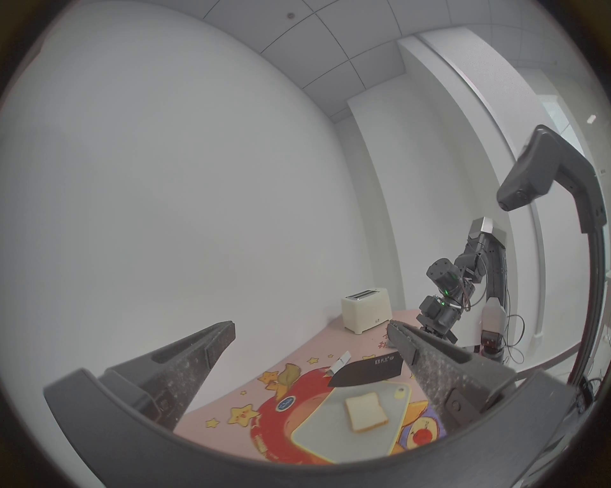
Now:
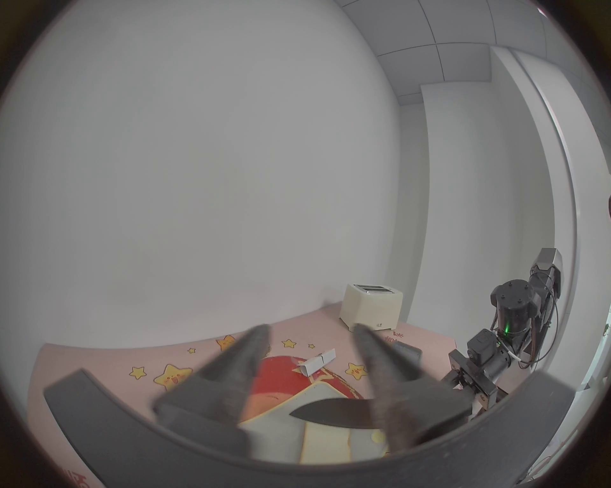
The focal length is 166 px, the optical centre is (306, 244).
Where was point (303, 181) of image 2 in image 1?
[298, 215]
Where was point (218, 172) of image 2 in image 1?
[230, 221]
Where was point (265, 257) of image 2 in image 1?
[276, 285]
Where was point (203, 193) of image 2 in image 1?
[221, 241]
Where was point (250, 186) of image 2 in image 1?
[257, 228]
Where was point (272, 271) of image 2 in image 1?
[283, 295]
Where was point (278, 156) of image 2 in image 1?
[275, 198]
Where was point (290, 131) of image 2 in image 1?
[282, 174]
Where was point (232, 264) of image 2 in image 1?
[250, 295]
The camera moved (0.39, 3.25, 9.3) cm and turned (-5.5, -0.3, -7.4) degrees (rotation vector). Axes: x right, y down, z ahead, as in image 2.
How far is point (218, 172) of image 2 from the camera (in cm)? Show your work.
Match in image 1: (230, 221)
Lens distortion: too large to triangulate
Depth ≈ 32.7 cm
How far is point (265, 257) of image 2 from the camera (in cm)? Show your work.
Match in image 1: (276, 285)
Lens distortion: small
With the camera's turn undone = (276, 285) rotated by (5.5, 0.3, 7.4) degrees = (273, 264)
Parallax in x = 273 − 265 = 8 px, too small to triangulate
Depth ≈ 46.6 cm
